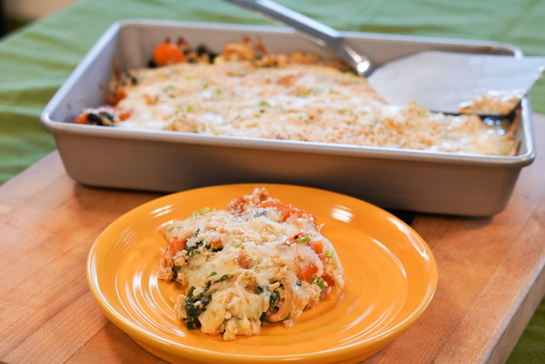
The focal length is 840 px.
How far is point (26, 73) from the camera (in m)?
0.799
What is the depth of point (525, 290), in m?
0.536
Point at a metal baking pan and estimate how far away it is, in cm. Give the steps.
Position in the image: (272, 156)
Edge pixels: (47, 104), (528, 162)
Size in the image = √((528 − 47)² + (162 − 104)²) = 484 px
True size ≈ 33.5 cm
Distance = focal length × true size ÷ size in the image = 840 × 33.5 ÷ 484 = 58.1 cm
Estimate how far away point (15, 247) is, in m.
0.565
